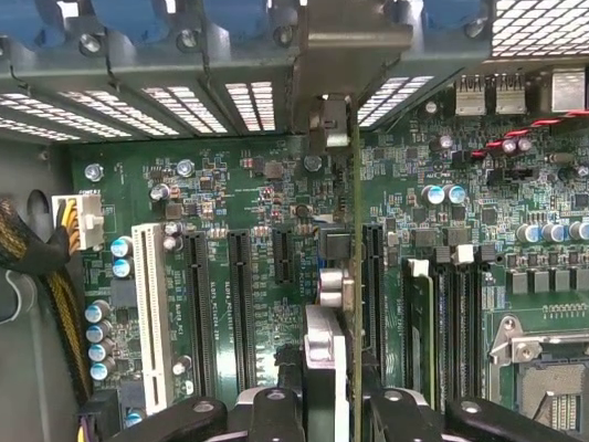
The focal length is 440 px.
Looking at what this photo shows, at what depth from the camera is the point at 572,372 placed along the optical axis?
0.209 metres

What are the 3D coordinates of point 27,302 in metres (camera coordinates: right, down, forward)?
(-0.098, 0.030, 0.159)

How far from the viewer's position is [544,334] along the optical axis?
0.208 m

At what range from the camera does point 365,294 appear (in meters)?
0.201

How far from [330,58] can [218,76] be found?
1.04 inches

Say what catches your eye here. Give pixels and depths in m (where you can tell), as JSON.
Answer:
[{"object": "CPU socket", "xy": [560, 383], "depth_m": 0.209}, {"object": "motherboard", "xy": [245, 180], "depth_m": 0.202}, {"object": "gpu", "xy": [355, 234]}]

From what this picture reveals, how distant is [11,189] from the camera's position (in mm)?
166

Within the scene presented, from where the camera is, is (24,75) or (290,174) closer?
(24,75)

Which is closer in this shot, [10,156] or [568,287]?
[10,156]

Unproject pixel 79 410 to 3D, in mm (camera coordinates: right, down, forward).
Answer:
(-95, 84, 189)

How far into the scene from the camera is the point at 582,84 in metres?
0.175

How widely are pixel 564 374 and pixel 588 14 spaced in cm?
16.5

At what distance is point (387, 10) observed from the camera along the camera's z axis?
8.9 cm

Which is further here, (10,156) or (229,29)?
(10,156)

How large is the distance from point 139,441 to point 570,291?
0.206 metres

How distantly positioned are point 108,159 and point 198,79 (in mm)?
117

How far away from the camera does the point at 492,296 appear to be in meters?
0.208

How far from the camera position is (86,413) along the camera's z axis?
0.185 meters
